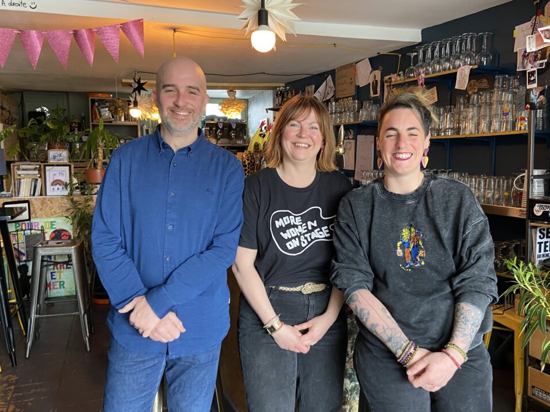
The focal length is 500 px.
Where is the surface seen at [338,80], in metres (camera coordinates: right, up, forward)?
(0.77, 1.51, 5.95)

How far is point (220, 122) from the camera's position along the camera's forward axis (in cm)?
963

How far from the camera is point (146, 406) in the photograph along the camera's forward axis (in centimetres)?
167

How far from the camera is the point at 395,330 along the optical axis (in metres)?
1.51

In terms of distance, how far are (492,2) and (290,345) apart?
3.06 m

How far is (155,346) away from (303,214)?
2.20 ft

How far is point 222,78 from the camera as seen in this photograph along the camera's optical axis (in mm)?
7210

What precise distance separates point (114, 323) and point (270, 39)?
1.72 meters

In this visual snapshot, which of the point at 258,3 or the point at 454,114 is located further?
the point at 454,114

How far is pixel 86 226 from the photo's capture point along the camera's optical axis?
4574 millimetres

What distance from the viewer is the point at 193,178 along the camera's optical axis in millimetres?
1673

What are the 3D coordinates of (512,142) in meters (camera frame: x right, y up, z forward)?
(1.72, 0.46, 3.53)

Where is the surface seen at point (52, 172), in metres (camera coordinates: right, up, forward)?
(-2.34, 0.36, 5.33)

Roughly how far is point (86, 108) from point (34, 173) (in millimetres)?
4562

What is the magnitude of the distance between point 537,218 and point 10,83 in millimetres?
7735

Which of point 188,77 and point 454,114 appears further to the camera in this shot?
point 454,114

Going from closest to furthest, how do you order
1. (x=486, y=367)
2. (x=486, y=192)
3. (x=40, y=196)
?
(x=486, y=367)
(x=486, y=192)
(x=40, y=196)

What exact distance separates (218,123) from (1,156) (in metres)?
5.76

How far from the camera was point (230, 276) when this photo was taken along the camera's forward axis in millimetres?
2512

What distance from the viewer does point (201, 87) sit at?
1.73 meters

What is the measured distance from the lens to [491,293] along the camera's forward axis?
151cm

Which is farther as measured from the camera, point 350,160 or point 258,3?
point 350,160

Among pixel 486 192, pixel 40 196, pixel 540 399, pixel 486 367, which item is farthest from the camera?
pixel 40 196
